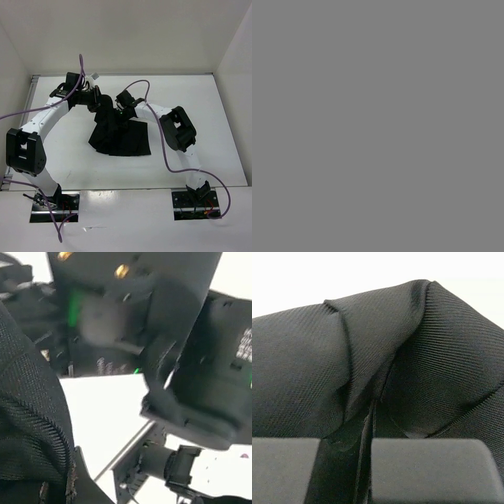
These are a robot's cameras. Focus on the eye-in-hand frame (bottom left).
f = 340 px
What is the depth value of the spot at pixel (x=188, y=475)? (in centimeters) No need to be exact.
57 centimeters

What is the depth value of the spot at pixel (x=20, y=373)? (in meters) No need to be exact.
0.10 meters

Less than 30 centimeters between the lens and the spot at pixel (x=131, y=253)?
yes

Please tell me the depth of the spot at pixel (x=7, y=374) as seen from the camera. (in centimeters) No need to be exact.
9 centimeters

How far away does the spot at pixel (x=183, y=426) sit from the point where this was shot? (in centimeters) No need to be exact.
19 centimeters

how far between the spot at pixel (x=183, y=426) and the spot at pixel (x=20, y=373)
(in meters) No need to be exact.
0.12 meters

